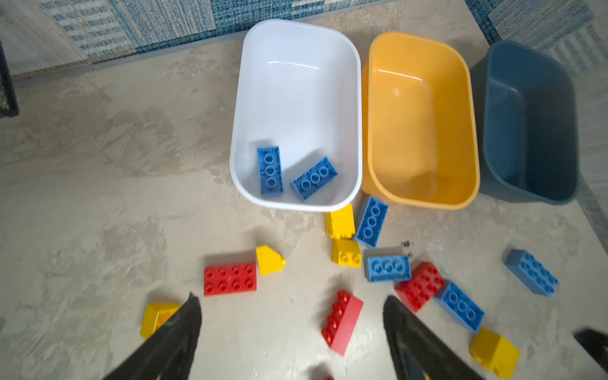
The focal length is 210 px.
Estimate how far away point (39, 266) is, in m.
0.26
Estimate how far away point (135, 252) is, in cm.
27.4
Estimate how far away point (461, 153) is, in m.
0.32
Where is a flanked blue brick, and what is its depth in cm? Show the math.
Position in the image: (457, 304)
Opposite edges: (452, 317), (469, 298)
Size in the image = sqrt((469 - 452)**2 + (317 - 298)**2) = 25 px
True size ~ 3.8 cm
Distance from the camera = focal length * true size / size in the image = 210 * 3.8 / 25 = 31.9 cm
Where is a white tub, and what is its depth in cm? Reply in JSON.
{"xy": [298, 94], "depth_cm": 34.7}
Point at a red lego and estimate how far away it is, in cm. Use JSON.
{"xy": [336, 334], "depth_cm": 25.9}
